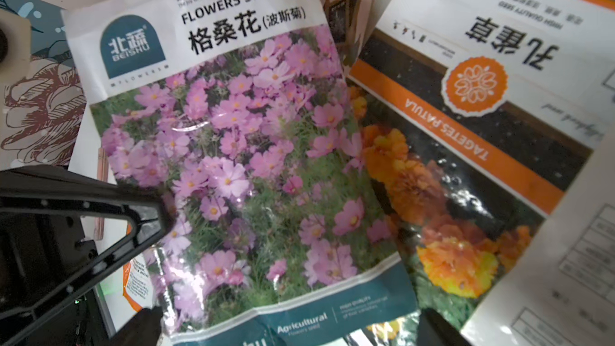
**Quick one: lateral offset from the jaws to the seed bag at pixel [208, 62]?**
That's 1.4 in left.

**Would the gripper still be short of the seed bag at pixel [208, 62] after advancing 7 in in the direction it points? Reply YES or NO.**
NO

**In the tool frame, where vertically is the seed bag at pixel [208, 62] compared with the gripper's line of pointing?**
Shift 2.3 in up to line up.

